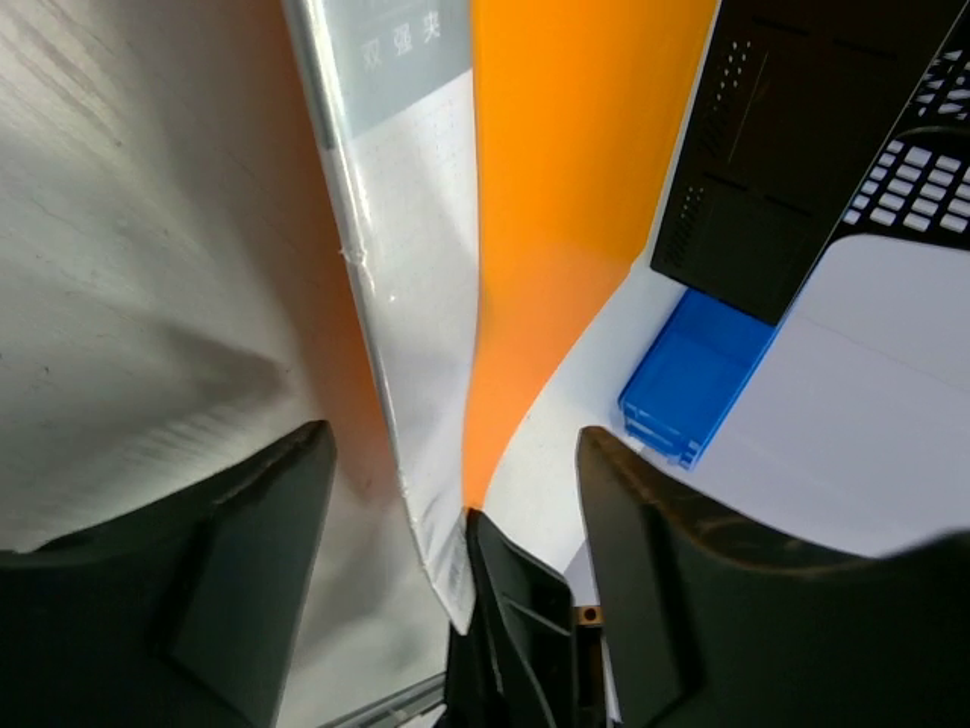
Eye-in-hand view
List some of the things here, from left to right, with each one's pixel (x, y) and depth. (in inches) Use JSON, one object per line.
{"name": "orange and white book", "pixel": [496, 170], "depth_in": 7.2}
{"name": "blue plastic box", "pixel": [696, 369], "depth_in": 21.3}
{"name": "black plastic part", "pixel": [794, 103], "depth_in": 10.8}

